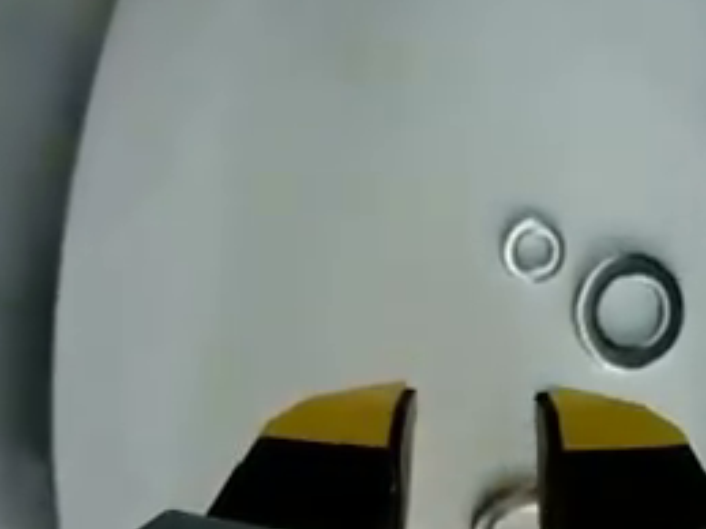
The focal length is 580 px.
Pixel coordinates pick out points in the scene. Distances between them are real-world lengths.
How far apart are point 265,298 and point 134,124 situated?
7.7 cm

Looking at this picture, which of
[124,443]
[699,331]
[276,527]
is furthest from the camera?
[124,443]

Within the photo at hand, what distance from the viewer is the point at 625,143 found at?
16.6 centimetres

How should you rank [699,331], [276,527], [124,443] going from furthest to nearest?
[124,443] → [699,331] → [276,527]

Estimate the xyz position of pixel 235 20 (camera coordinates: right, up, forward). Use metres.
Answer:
(-0.044, 0.083, 0.188)

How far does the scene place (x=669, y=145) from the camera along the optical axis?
164mm

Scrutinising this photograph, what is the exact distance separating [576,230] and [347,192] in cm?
7.1

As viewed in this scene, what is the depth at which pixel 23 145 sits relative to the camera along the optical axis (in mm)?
190

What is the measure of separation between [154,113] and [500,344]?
13.7cm

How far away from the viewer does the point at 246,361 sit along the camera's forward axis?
17.6 centimetres

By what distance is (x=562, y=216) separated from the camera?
167 millimetres

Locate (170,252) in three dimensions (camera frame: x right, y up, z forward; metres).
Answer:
(-0.060, 0.002, 0.183)

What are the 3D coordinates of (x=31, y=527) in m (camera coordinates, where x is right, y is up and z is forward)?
(-0.139, -0.119, 0.202)

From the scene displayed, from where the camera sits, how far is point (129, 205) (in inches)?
7.37

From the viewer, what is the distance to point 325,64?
0.18 meters

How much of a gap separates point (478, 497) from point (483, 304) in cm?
6.0

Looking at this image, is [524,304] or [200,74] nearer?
[524,304]

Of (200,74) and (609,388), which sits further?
(200,74)

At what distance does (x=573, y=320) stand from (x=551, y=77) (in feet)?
0.26

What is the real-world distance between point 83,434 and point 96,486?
19 millimetres

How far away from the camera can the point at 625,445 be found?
0.08 meters

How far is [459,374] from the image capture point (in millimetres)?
167

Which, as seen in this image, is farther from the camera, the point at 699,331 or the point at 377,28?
the point at 377,28
